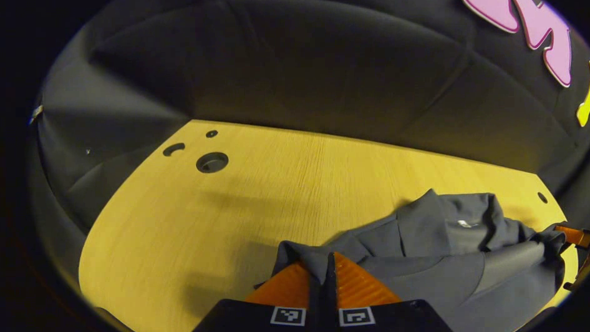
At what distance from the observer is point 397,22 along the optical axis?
15.9 centimetres

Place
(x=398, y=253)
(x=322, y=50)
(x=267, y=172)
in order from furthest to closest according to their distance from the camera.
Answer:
(x=267, y=172), (x=322, y=50), (x=398, y=253)

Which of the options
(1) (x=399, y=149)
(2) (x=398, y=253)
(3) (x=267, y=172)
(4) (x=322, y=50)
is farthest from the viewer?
(1) (x=399, y=149)

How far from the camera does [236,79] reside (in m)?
0.293

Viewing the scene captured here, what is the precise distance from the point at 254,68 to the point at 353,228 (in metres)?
0.291

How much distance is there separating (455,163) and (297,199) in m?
0.342

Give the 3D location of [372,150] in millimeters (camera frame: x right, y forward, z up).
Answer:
(140, 341, 32)

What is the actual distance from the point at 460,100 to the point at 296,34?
275 mm

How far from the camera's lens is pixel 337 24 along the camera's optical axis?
18.4cm

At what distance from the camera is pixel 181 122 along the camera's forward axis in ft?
1.334

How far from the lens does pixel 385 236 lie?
0.666 ft

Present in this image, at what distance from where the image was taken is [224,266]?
174 millimetres

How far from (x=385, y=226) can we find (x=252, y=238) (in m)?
0.157

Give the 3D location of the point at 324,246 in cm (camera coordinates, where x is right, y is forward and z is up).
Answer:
(2.9, 19.6, -9.8)

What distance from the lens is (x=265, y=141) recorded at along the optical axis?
1.151 ft

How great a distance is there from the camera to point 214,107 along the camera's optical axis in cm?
36.1

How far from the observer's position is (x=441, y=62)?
0.183m

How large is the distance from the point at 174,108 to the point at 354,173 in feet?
1.336

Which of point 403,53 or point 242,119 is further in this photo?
point 242,119

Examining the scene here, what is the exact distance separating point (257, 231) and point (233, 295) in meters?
0.089

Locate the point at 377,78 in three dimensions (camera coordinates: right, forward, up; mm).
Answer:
(113, 243, 143)

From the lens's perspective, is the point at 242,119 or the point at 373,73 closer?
the point at 373,73

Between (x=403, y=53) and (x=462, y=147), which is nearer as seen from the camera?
(x=403, y=53)
